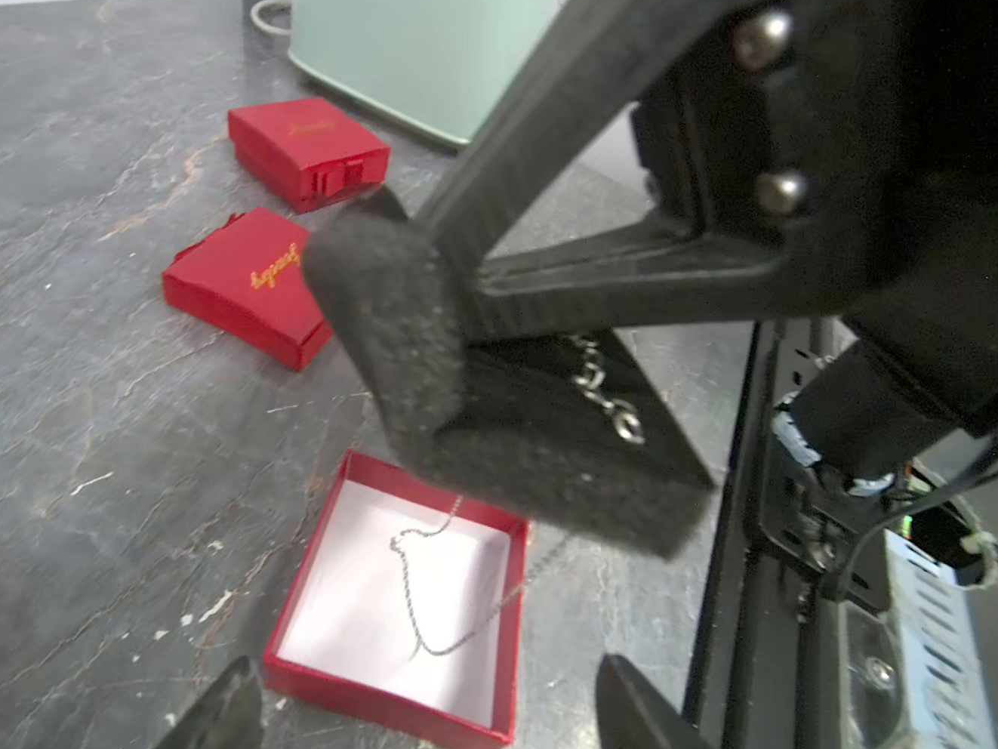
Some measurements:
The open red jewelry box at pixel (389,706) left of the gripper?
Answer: yes
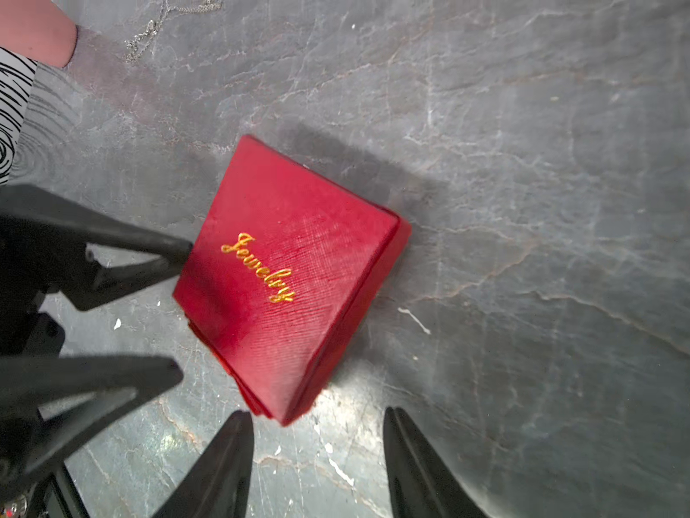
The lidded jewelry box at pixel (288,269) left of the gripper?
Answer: yes
